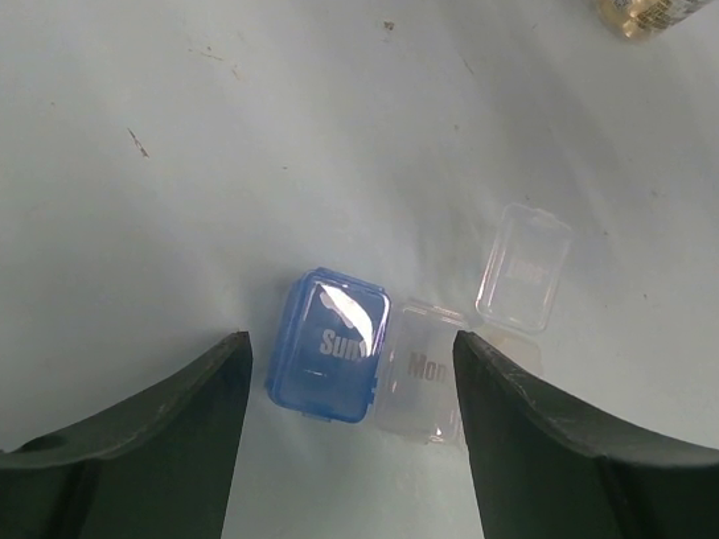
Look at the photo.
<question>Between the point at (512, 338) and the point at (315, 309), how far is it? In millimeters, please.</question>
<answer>About 86mm, straight-line.</answer>
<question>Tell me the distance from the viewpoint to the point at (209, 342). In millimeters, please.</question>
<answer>Roughly 147mm.</answer>
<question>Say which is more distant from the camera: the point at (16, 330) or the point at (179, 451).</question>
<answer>The point at (16, 330) is the more distant one.</answer>
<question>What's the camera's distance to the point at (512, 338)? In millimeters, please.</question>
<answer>I'd estimate 190mm.</answer>
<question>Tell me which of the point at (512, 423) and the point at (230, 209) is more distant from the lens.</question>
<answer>The point at (230, 209) is the more distant one.</answer>
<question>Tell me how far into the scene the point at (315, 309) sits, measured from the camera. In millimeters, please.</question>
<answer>Estimated at 139mm.</answer>
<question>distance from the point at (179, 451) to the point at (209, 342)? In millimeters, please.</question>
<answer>The distance is about 60mm.</answer>
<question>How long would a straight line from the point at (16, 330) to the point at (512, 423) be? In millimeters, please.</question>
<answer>I'd say 121mm.</answer>
